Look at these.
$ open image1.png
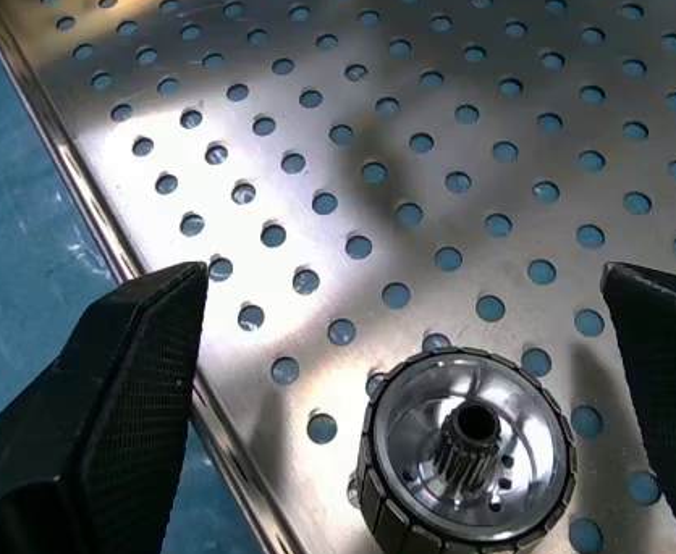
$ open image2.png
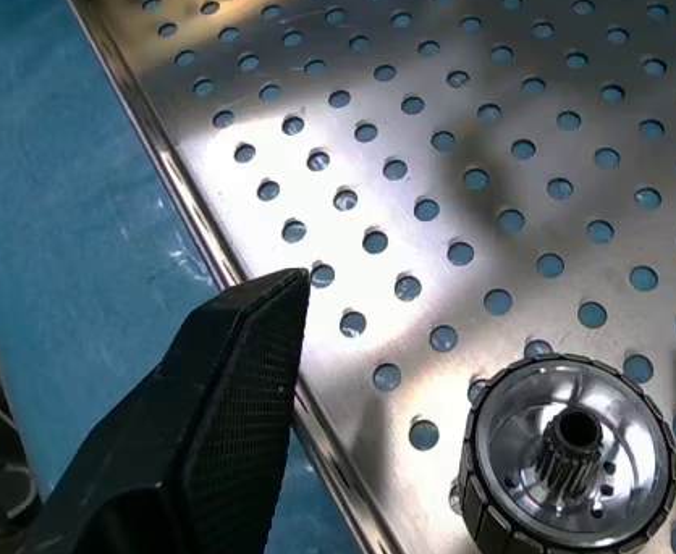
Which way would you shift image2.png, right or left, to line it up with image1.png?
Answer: Left
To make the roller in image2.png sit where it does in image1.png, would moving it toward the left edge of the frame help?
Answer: Yes
